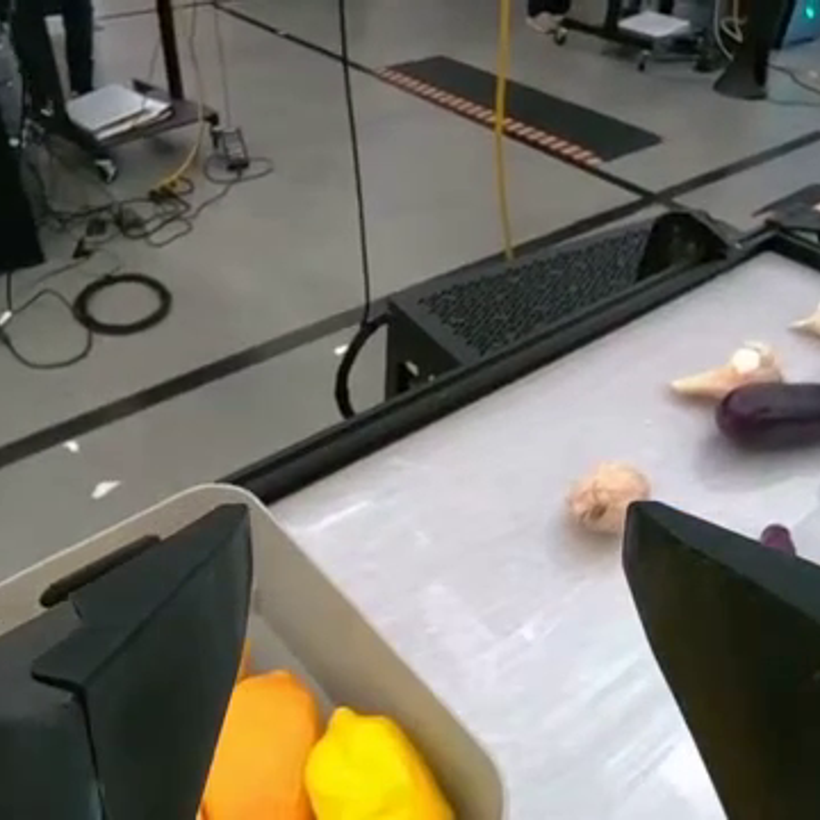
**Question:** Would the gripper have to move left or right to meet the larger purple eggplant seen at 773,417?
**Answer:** Right, judging by the image.

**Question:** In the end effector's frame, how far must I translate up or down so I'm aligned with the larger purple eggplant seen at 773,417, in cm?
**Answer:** The gripper should go 10.4 cm down.

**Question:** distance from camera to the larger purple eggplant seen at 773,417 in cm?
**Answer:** Roughly 46.8 cm from the viewpoint.

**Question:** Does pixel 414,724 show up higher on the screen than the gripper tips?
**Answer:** No.

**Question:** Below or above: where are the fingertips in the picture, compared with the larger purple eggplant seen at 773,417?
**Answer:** In the picture, the fingertips are below the larger purple eggplant seen at 773,417.

